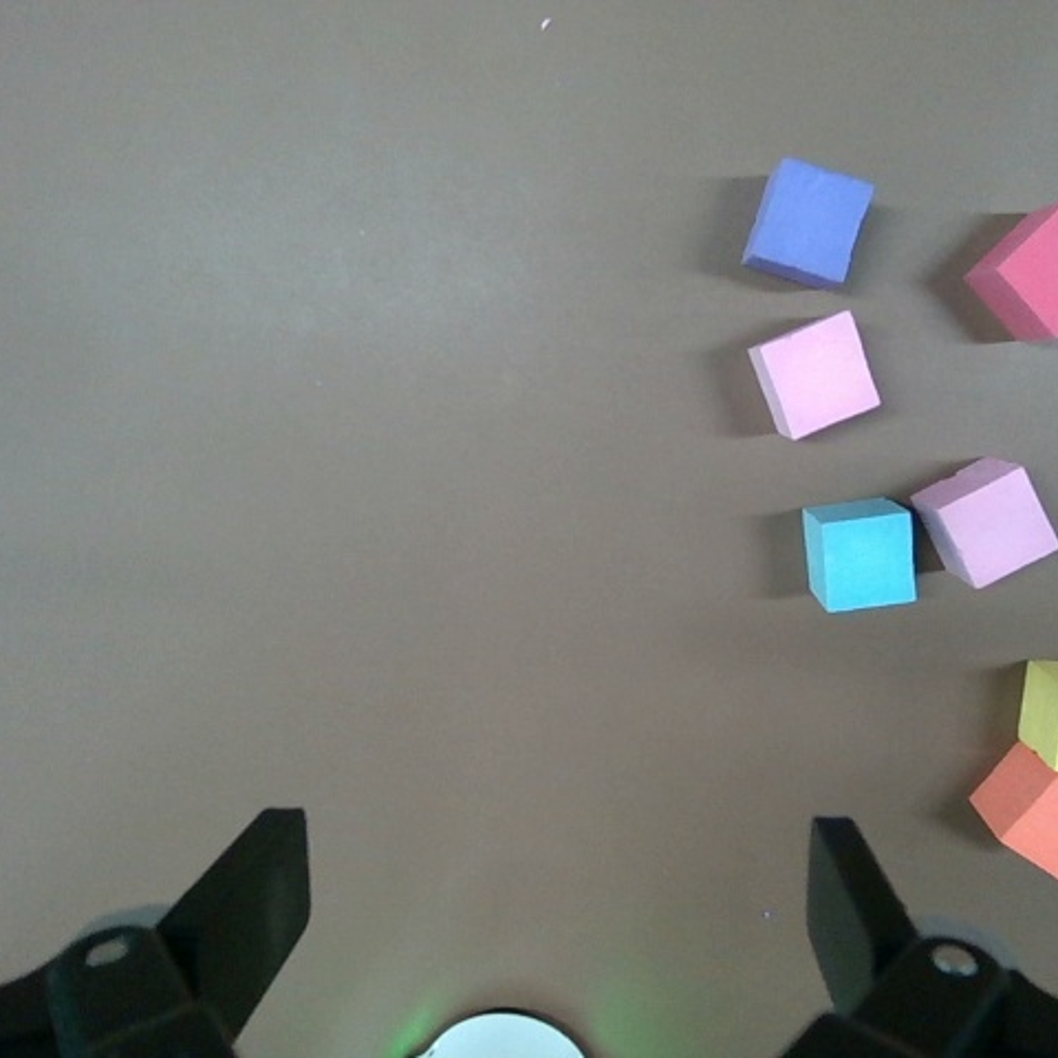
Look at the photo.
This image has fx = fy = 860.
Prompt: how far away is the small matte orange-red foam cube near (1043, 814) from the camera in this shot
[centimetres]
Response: Its depth is about 59.1 centimetres.

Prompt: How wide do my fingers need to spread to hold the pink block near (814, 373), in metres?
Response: Probably around 0.066 metres.

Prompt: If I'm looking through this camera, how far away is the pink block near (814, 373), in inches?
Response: Looks like 21.0 inches.

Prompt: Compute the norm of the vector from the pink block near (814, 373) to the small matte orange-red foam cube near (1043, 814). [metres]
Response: Looks like 0.348 metres.

